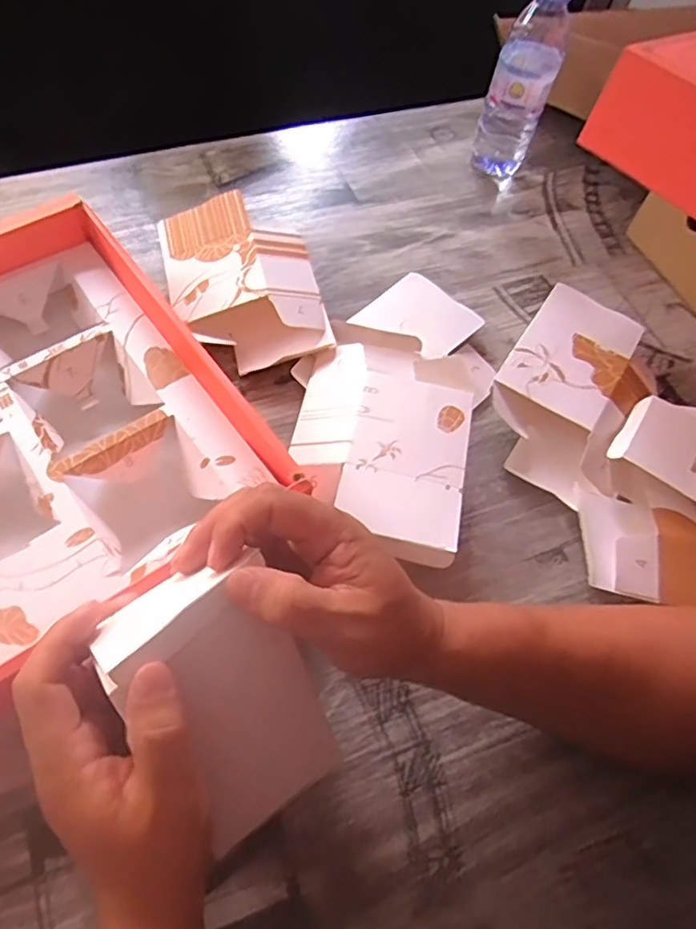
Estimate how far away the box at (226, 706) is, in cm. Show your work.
Edges: (144, 592), (286, 805)
Actual size ≈ 13.6 cm
Apparent size = √((286 − 144)² + (805 − 592)²) = 256 px
Focal length ≈ 600 px
Depth = focal length × actual size ÷ apparent size = 600 × 13.6 ÷ 256 = 31.9 cm
